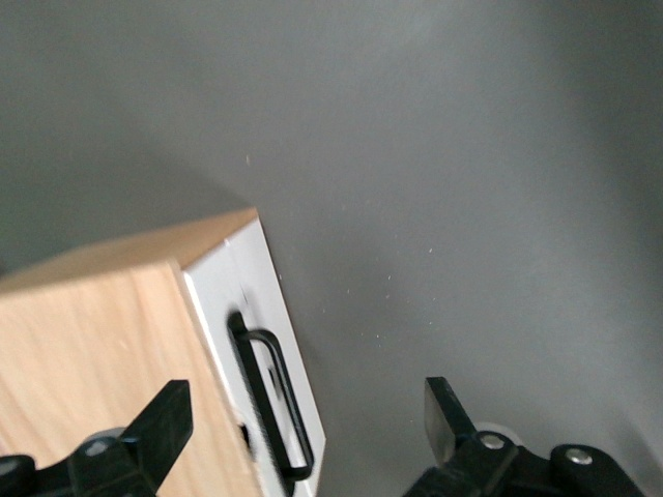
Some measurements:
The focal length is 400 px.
How far is the black bar handle from the end of the gripper fingers? Answer in a sentence.

I'd put it at 263 millimeters.

